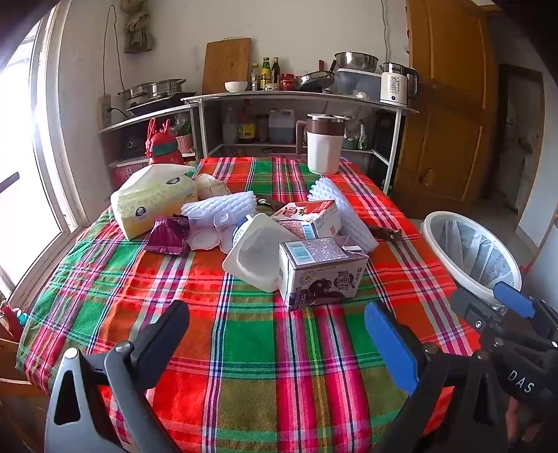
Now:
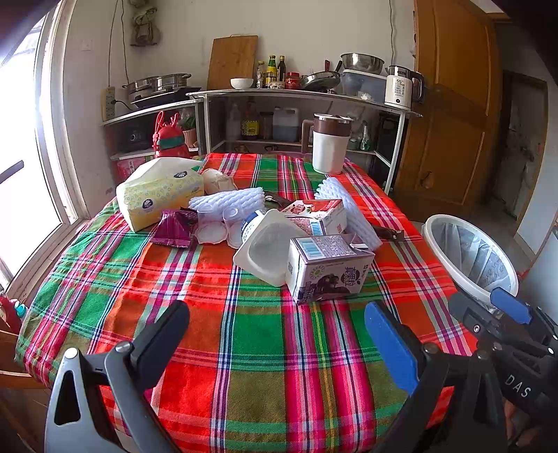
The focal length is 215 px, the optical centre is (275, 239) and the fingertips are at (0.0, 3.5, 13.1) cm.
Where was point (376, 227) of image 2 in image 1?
[372, 227]
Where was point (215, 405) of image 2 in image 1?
[206, 412]
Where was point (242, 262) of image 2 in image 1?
[232, 268]
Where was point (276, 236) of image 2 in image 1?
[268, 240]
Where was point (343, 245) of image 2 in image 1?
[335, 248]
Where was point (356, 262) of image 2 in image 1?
[349, 266]
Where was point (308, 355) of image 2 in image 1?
[300, 363]
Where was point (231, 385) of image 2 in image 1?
[222, 393]
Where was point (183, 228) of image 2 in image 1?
[175, 235]
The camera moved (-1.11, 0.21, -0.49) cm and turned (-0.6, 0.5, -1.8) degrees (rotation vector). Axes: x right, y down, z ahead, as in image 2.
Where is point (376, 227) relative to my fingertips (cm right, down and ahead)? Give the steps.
Same point in image 1: (372, 227)
Lens distortion: small
Without the rotation = (372, 227) rotated by (0.6, -0.5, 1.8) degrees = (370, 228)
Parallax in x = 370 - 376 = -6 px, too small to triangulate
Estimated depth ~ 28.6 cm
Right of the camera ~ 14.5 cm
Down from the camera ~ -1.7 cm
From the fingertips = (right, down, depth) - fingertips = (14.5, -1.7, 28.6) - (0.0, 3.5, 13.1) = (14.5, -5.2, 15.5) cm
Between the fingers? no
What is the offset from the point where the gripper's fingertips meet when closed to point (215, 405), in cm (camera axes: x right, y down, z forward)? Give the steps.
Same point in image 1: (206, 412)
Lens distortion: too large to triangulate
Estimated depth ~ 11.7 cm
Right of the camera ~ -4.4 cm
Down from the camera ~ 12.0 cm
From the fingertips = (right, down, depth) - fingertips = (-4.4, 12.0, 11.7) - (0.0, 3.5, 13.1) = (-4.4, 8.5, -1.4) cm
Between the fingers? no
